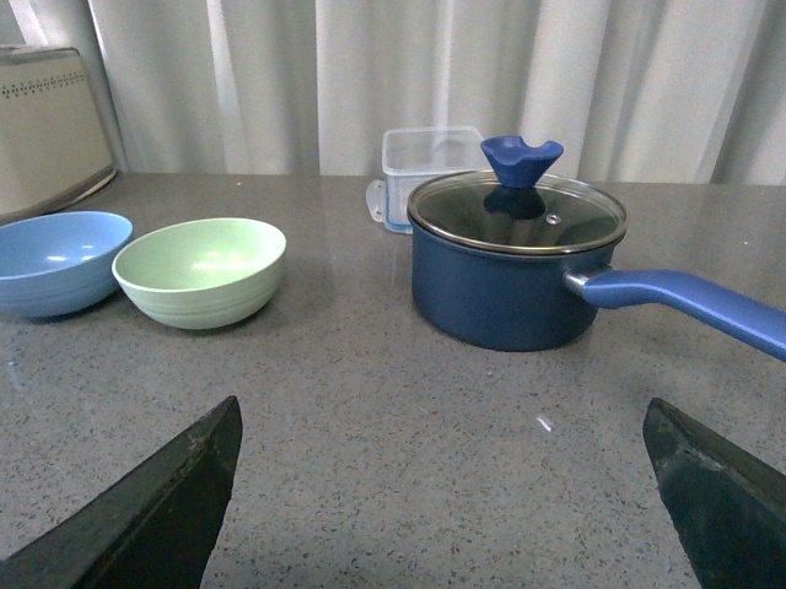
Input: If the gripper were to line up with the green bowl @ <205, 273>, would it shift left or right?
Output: Left
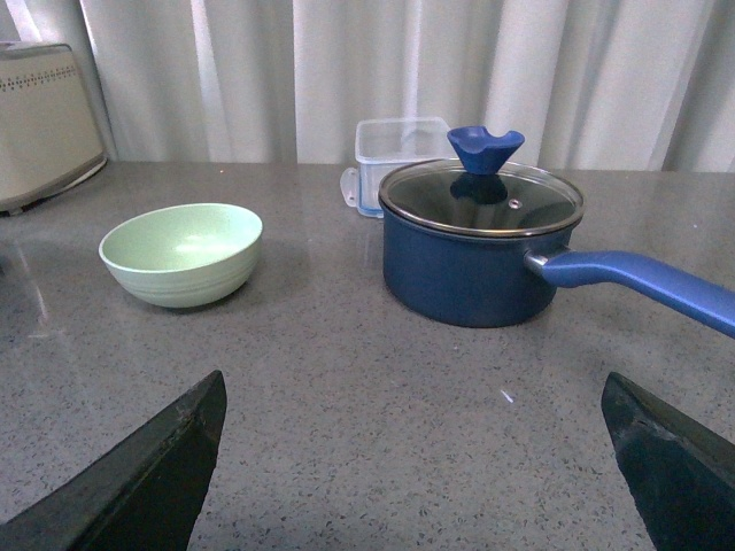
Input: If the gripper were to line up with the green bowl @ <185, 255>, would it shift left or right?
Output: Left
